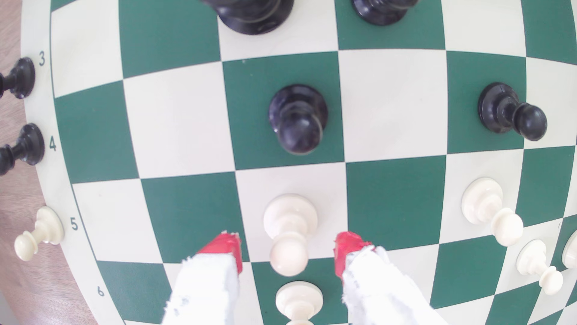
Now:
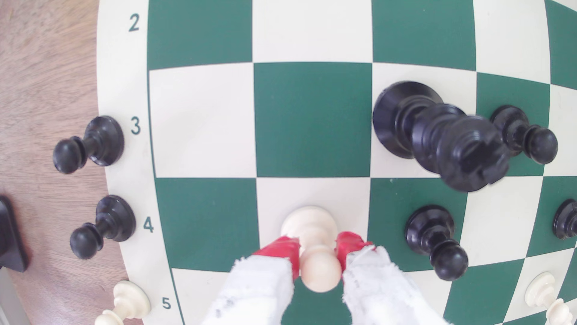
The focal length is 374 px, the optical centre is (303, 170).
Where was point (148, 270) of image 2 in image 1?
[57, 190]
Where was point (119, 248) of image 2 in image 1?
[37, 174]
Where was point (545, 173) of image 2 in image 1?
[449, 48]
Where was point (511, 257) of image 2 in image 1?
[423, 152]
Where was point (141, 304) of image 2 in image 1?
[55, 227]
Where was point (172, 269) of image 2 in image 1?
[73, 185]
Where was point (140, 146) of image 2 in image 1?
[45, 74]
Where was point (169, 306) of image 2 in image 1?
[76, 227]
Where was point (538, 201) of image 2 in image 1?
[445, 81]
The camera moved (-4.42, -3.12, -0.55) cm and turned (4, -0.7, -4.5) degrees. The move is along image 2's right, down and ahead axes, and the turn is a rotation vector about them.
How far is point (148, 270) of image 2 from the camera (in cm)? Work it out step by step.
Match in image 1: (57, 190)
Lens distortion: too large to triangulate
Estimated depth ≈ 13.4 cm
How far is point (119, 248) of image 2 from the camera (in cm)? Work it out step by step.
Match in image 1: (37, 174)
Lens distortion: too large to triangulate
Estimated depth ≈ 13.3 cm
